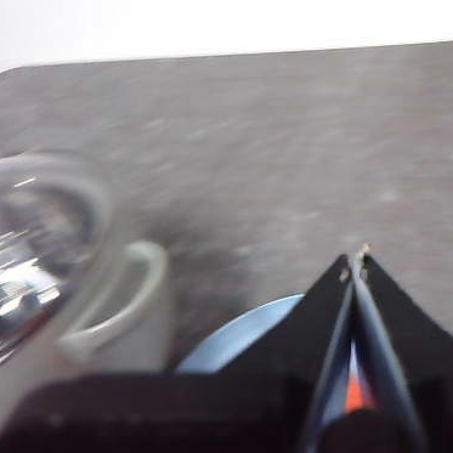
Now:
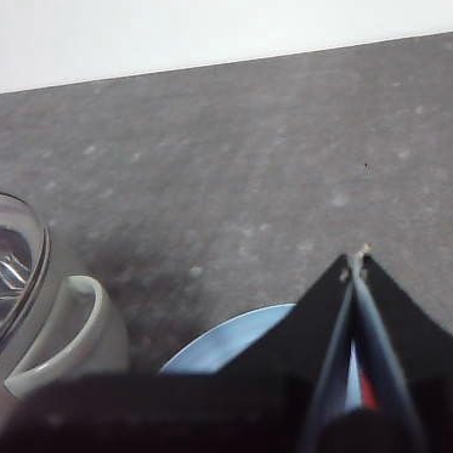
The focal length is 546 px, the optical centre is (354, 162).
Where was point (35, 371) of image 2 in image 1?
[90, 331]
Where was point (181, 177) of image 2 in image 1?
[237, 159]
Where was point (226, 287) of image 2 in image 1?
[271, 269]
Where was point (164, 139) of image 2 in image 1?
[224, 120]
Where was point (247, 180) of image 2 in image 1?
[299, 167]
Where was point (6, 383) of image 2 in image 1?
[65, 337]
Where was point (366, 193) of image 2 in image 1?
[415, 192]
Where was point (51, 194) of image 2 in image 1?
[115, 163]
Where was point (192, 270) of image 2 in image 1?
[240, 249]
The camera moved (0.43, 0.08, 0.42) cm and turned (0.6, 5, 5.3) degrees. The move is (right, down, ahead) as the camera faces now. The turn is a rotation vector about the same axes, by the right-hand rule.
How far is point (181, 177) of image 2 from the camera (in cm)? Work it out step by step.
Match in image 1: (237, 159)
Lens distortion: small
With the camera's turn undone = (237, 159) rotated by (-0.6, -5, -5.3) degrees = (187, 178)
Disparity in x = 187 - 181 = 6 px, too small to triangulate
Estimated depth ~ 60.8 cm
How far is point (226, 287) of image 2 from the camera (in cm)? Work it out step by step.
Match in image 1: (271, 269)
Lens distortion: small
With the camera's turn undone = (271, 269) rotated by (-0.6, -5, -5.3) degrees = (232, 286)
Disparity in x = 232 - 226 = 6 px, too small to triangulate
Estimated depth ~ 46.5 cm
